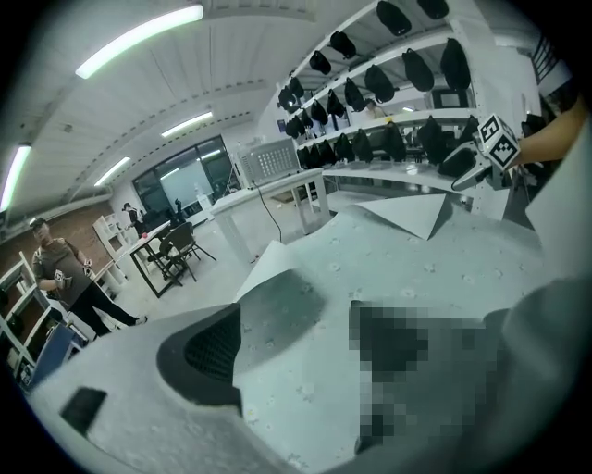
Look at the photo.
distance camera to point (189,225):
148.1 cm.
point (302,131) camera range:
150.6 cm.
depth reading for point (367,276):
23.2 cm.
